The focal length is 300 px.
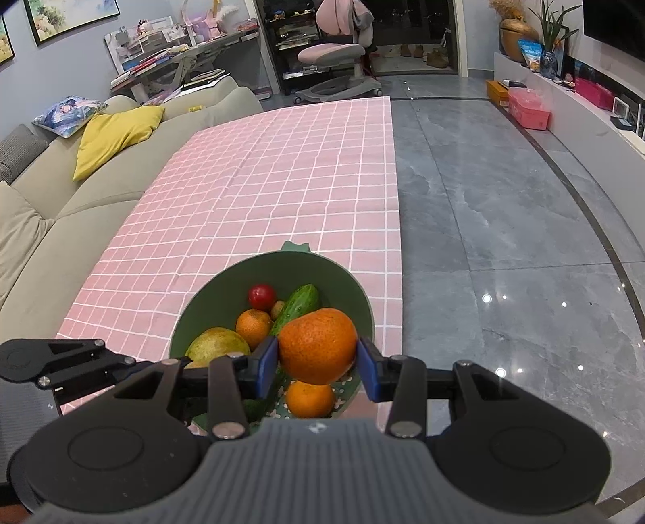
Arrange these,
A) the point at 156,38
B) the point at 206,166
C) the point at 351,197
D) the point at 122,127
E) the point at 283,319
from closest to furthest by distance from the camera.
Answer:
the point at 283,319 < the point at 351,197 < the point at 206,166 < the point at 122,127 < the point at 156,38

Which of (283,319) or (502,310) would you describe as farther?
(502,310)

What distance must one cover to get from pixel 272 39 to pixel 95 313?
8.482 feet

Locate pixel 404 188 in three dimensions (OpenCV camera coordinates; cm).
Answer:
(34.0, -33.0, 113.1)

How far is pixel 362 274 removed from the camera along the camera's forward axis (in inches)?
14.89

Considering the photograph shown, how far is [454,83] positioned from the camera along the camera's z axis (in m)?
1.95

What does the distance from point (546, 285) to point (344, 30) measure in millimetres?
1960

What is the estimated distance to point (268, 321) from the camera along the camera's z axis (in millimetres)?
320

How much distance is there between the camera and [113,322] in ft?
1.37

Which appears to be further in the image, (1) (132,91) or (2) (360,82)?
(2) (360,82)

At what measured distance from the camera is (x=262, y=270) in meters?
0.32

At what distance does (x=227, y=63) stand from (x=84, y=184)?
190.5 centimetres

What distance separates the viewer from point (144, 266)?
0.49 m

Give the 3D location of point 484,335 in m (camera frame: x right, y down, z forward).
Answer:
(0.432, 0.165, 0.686)

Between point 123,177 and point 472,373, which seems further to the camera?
point 123,177

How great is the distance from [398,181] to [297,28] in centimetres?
188.2

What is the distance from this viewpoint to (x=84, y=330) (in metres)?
0.42

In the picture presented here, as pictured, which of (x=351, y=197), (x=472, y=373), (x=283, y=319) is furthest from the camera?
(x=351, y=197)

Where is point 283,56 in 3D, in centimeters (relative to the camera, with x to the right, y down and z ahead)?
(-30.9, -191.2, 217.4)

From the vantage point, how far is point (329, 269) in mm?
297

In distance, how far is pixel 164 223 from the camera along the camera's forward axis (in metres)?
0.57

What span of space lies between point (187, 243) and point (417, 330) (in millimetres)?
589

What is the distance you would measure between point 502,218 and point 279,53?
2.33m
